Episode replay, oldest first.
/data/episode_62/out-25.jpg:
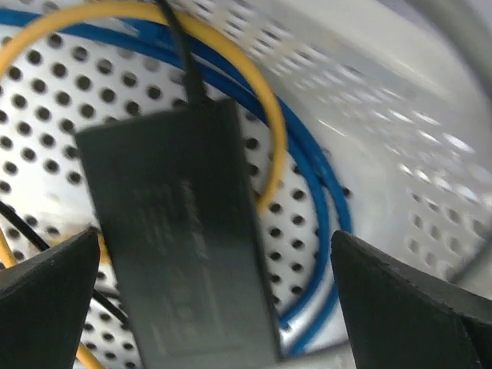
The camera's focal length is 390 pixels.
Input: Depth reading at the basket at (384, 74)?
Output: approximately 9.5 centimeters
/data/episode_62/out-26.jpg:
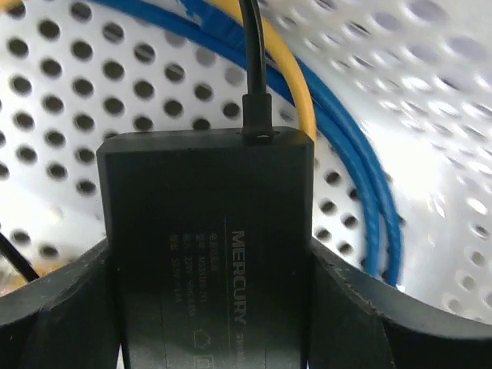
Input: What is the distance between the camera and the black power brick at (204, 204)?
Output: approximately 10.5 centimeters
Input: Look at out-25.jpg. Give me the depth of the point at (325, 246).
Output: approximately 18.5 centimeters
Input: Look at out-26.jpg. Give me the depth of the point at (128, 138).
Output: approximately 11.0 centimeters
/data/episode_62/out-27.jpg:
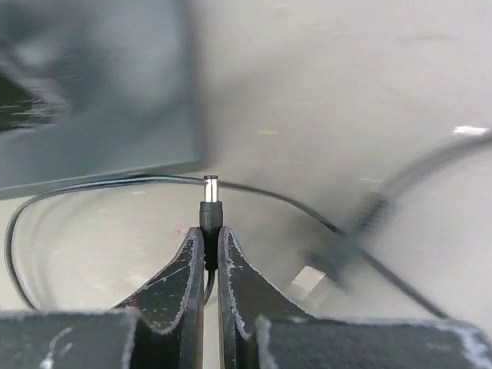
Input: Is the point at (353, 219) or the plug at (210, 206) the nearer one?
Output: the plug at (210, 206)
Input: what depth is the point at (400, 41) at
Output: approximately 19.0 centimeters
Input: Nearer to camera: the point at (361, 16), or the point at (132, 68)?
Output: the point at (132, 68)
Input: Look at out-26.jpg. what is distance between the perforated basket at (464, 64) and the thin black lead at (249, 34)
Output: approximately 5.3 centimeters
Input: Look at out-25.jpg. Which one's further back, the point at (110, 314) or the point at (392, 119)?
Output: the point at (110, 314)
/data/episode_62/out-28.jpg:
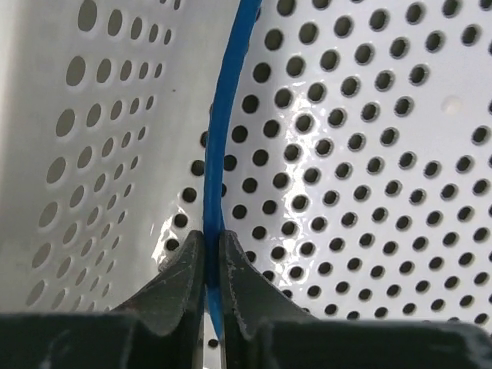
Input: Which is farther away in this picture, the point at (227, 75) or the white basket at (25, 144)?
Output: the point at (227, 75)
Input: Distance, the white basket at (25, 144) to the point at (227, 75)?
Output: approximately 6.6 centimeters
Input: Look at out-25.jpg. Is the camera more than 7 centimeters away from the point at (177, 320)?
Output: yes
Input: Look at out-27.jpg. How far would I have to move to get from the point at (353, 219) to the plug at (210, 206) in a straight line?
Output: approximately 7.4 centimeters
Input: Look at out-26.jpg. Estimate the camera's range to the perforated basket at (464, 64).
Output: approximately 8.7 centimeters
